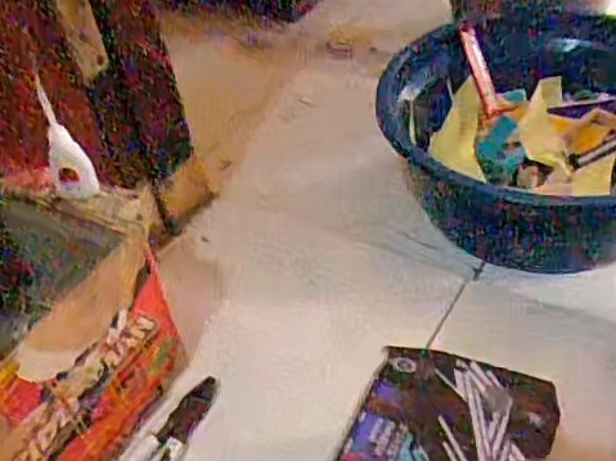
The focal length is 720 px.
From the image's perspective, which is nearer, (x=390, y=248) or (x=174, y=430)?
(x=174, y=430)

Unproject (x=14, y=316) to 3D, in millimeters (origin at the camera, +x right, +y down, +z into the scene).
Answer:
(-247, 73, 613)

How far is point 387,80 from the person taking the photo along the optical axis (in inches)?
30.38

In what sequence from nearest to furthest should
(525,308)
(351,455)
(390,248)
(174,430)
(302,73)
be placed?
1. (351,455)
2. (174,430)
3. (525,308)
4. (390,248)
5. (302,73)

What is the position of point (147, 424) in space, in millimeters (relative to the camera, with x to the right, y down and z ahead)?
(-135, 163, 607)

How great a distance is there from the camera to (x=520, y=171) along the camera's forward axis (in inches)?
29.92

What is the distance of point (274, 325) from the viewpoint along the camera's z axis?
2.296 ft

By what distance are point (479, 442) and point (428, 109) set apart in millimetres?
439

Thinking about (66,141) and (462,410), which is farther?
(66,141)

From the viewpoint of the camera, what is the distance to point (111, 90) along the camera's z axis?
682mm

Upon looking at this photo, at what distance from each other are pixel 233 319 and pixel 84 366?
0.587 ft

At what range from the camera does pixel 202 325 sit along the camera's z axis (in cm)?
68.1

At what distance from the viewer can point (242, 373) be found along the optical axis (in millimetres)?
651

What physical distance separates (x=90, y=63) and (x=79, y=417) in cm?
30.7

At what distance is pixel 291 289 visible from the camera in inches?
28.69

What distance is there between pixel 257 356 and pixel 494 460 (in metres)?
0.27

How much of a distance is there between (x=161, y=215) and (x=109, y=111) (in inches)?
4.95

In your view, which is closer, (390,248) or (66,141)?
(66,141)

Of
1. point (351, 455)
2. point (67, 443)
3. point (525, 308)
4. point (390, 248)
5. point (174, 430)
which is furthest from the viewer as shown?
point (390, 248)

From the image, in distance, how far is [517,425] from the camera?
0.48 metres

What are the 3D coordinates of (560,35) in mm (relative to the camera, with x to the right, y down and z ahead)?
(288, -224, 828)

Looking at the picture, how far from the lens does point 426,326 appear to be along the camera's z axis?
2.293 feet

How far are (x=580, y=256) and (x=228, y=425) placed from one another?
395 millimetres
